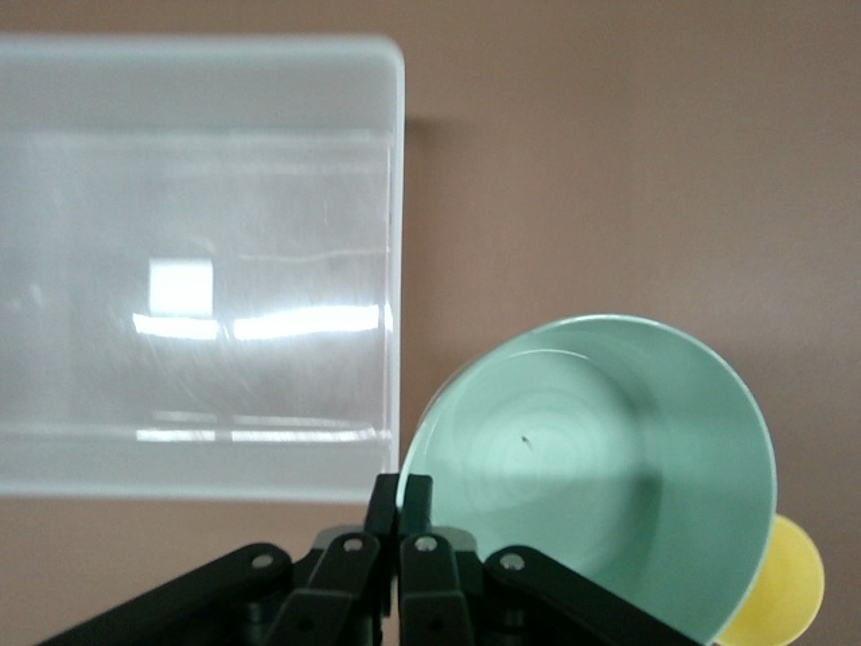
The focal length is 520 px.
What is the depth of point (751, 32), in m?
0.37
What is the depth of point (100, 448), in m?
0.36
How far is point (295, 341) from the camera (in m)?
0.36
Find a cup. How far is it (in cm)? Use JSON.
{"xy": [599, 443], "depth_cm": 20.2}
